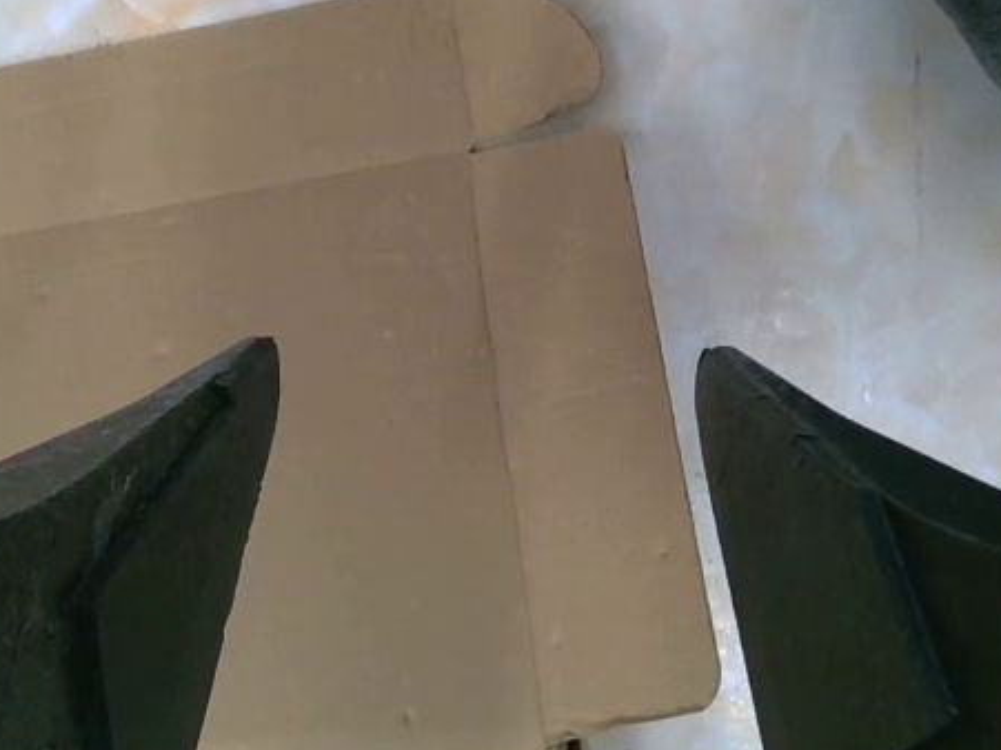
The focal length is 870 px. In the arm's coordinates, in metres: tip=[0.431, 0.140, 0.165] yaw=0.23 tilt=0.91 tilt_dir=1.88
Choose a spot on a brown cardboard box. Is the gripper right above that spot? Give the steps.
Brown cardboard box: at (27, 242)
Where the gripper would land: (524, 327)
Offset right in the image ≈ -0.182 m
Offset up in the image ≈ 0.026 m
Image right, in the arm's axes = (cos(yaw), sin(yaw)) = (cos(0.23), sin(0.23)) = (0.974, 0.228)
Image up, in the arm's axes = (-sin(yaw), cos(yaw)) = (-0.228, 0.974)
Move = offset right * image right + offset up * image up = -0.182 * (0.974, 0.228) + 0.026 * (-0.228, 0.974) = (-0.183, -0.016) m
Goal = tip + move = (0.431, 0.140) + (-0.183, -0.016) = (0.248, 0.124) m
Length of the move = sqrt((-0.183)^2 + (-0.016)^2) = 0.184 m
Lined up (within 0.02 m)? 0.184 >= 0.02, so no
